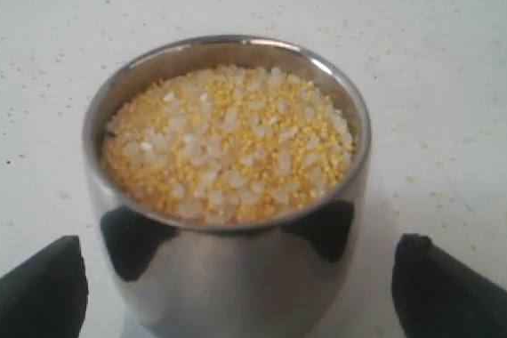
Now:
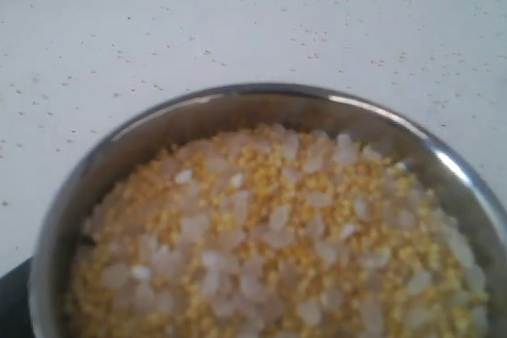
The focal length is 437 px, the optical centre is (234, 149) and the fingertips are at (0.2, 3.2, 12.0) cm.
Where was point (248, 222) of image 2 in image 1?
[211, 119]
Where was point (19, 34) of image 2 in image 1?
[12, 20]
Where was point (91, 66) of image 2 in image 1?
[79, 43]
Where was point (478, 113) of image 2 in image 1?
[403, 65]
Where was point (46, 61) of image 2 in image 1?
[39, 42]
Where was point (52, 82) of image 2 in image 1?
[47, 59]
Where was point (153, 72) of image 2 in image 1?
[133, 46]
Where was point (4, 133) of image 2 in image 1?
[12, 103]
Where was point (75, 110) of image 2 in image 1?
[69, 81]
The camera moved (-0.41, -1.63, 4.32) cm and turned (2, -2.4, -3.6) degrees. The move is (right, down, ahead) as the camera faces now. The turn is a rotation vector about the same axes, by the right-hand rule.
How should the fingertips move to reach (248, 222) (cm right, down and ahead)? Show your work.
Same point in image 1: (211, 119)
Lens distortion: small
With the camera's turn undone = (211, 119) rotated by (-2, 2.4, 3.6) degrees = (231, 134)
Shift in y = 134 - 222 = -88 px
Pixels from centre = 134 - 149 = -15 px
Depth = (focal length * move down - pixels from centre * move ahead) / shift = (437 * (-1.63) - (-15) * 4.32) / (-88) = (-712.31 - (-64.8)) / (-88) = -647.51 / (-88) = 7.4 cm
Right of the camera = (x - centre x) * depth / focal length = (248 - 234) * 7.4 / 437 = 0.2 cm
Down from the camera = (y - centre y) * depth / focal length = (222 - 149) * 7.4 / 437 = 1.2 cm
Offset = (right, down, depth) - fingertips = (0.2, 1.2, 7.4) - (0.2, 3.2, 12.0) = (0.0, -2.0, -4.6) cm
Would closing now pinch that exact spot? no
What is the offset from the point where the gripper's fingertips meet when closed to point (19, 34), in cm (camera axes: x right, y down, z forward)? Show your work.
Same point in image 1: (12, 20)
Lens distortion: small
With the camera's turn undone = (12, 20) rotated by (-2, 2.4, 3.6) degrees = (44, 26)
Shift in x = 44 - 19 = 25 px
Pixels from centre = 44 - 234 = -190 px
Depth = (focal length * move right - pixels from centre * move ahead) / shift = (437 * (-0.41) - (-190) * 4.32) / 25 = (-179.17 - (-820.8)) / 25 = 641.63 / 25 = 25.7 cm
Right of the camera: about -12.5 cm
Down from the camera: about -6.7 cm
Offset = (right, down, depth) - fingertips = (-12.5, -6.7, 25.7) - (0.2, 3.2, 12.0) = (-12.7, -9.9, 13.7) cm
Would closing now pinch that exact spot? no
